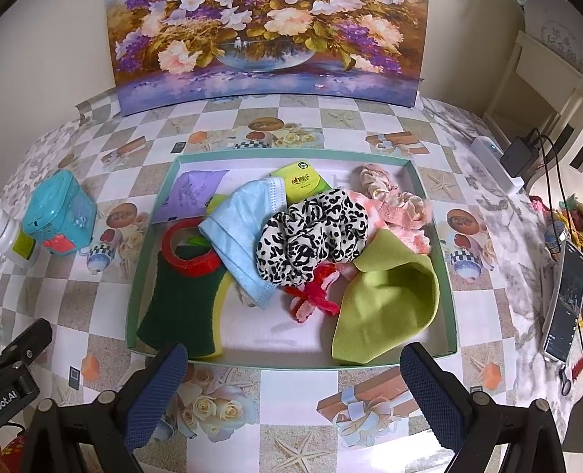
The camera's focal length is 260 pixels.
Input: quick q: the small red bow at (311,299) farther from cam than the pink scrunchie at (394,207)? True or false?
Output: false
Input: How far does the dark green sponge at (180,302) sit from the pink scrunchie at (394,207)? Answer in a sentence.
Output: The actual distance between the pink scrunchie at (394,207) and the dark green sponge at (180,302) is close to 21.4 centimetres.
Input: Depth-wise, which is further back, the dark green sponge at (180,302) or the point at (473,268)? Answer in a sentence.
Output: Checking the dark green sponge at (180,302) against the point at (473,268), the farther from the camera turns out to be the point at (473,268).
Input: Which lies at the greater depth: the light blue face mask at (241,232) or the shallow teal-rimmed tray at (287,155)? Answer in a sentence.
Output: Between the light blue face mask at (241,232) and the shallow teal-rimmed tray at (287,155), the greater distance from the camera belongs to the shallow teal-rimmed tray.
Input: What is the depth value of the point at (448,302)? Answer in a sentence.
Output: Judging by eye, the point at (448,302) is 20.0 centimetres from the camera.
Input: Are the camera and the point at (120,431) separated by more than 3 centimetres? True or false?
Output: true
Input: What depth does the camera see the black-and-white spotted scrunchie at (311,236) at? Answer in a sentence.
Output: The black-and-white spotted scrunchie at (311,236) lies at roughly 18.1 centimetres from the camera.
